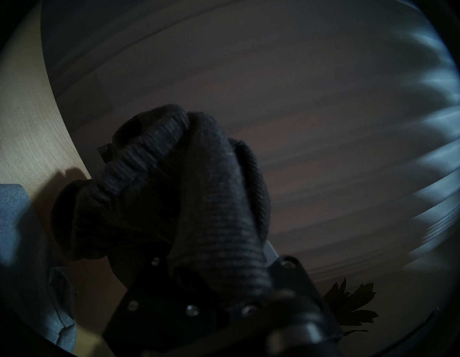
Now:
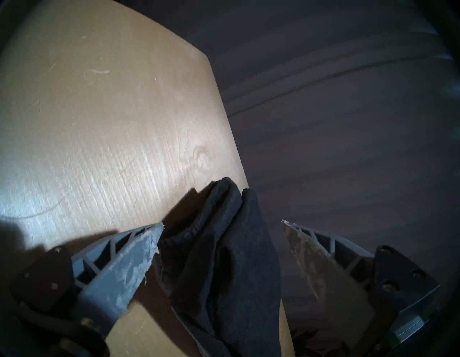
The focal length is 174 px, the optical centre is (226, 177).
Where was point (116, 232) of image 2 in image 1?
out of view
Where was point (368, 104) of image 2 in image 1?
[290, 34]
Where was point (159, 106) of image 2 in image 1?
out of view
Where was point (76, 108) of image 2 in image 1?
out of view
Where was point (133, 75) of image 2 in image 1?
out of view
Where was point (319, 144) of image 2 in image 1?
[228, 87]
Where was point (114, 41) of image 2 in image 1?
out of view
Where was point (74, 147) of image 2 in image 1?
out of view
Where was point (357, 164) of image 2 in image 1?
[276, 112]
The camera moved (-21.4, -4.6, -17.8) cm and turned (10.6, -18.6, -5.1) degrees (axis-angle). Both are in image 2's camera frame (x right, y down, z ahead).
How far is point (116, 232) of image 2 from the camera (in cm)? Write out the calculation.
Match in image 1: out of view, so can't triangulate
Depth ≈ 15.3 cm
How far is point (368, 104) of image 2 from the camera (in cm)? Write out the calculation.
Match in image 1: (290, 34)
Lens distortion: too large to triangulate
Depth ≈ 71.2 cm
